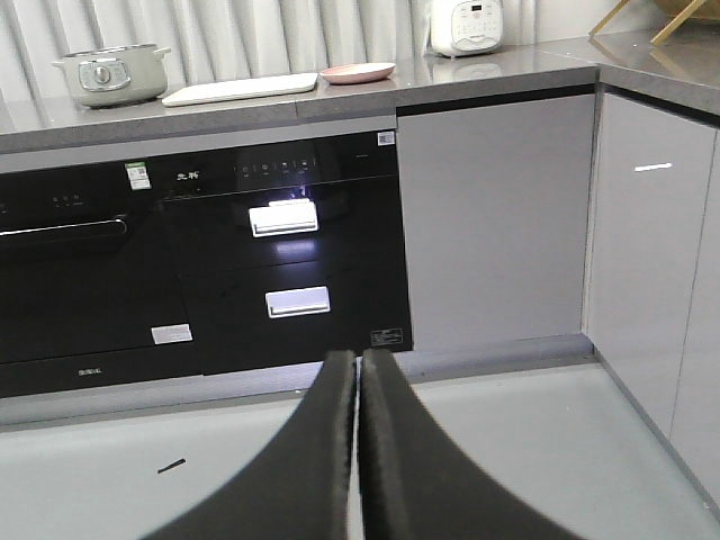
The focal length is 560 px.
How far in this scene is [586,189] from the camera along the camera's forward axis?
1.383 metres

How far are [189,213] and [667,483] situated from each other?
1.228 metres

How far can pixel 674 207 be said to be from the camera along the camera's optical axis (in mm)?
1026

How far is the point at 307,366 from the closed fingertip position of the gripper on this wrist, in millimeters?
1495

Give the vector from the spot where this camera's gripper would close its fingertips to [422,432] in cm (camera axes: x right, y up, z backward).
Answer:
(0.9, 0.3, 3.7)

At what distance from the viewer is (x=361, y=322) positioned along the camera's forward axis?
152.5cm

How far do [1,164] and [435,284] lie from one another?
1.084 m

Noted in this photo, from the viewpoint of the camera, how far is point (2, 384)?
60.53 inches

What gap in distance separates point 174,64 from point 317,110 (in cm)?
81.0

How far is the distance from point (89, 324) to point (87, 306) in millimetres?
55

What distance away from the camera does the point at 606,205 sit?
1.310 m

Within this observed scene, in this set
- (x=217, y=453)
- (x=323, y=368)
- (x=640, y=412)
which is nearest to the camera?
(x=323, y=368)

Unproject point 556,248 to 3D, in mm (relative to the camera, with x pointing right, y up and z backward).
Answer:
(509, 16, -1450)

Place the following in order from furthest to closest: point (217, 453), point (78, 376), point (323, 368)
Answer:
1. point (78, 376)
2. point (217, 453)
3. point (323, 368)

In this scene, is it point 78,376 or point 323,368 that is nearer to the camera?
point 323,368

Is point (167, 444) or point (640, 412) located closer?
point (640, 412)

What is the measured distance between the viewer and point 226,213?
4.499ft

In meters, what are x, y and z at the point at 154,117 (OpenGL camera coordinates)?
(-0.462, 0.309, -1.259)

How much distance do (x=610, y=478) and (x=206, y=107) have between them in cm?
122.9

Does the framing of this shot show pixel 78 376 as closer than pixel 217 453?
No

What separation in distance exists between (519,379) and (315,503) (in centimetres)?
160.3

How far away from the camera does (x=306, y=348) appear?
1.553 m

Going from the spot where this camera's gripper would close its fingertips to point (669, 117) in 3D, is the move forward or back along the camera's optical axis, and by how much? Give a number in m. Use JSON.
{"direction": "forward", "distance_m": 0.886}

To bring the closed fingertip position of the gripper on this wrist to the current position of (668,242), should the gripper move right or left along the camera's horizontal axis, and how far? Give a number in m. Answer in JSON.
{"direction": "right", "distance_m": 0.582}

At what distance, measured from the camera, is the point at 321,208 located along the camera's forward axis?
1379mm

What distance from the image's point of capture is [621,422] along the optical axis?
1.363m

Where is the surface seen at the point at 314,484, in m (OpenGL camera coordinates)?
(-0.006, -0.028, -0.069)
